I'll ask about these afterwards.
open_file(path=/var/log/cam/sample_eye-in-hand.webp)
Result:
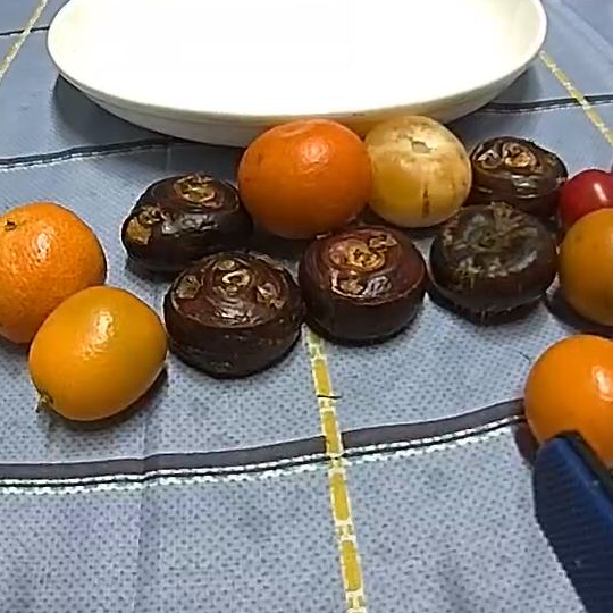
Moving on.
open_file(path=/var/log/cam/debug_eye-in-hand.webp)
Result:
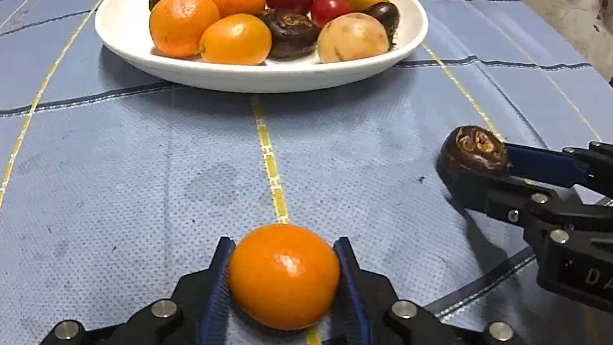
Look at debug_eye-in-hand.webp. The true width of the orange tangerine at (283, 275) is 3.6 cm.
